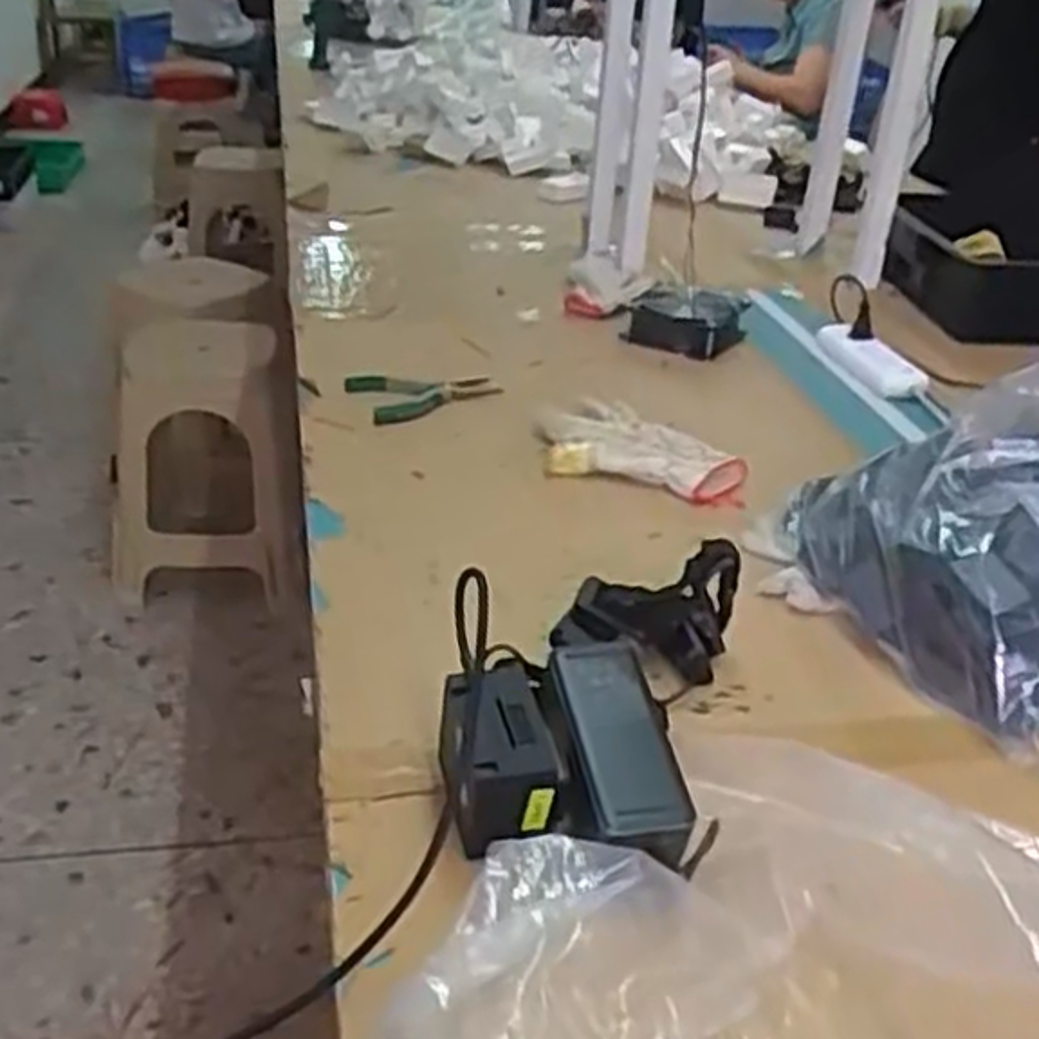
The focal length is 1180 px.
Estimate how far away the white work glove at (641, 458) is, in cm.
108.1
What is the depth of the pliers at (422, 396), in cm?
118.4
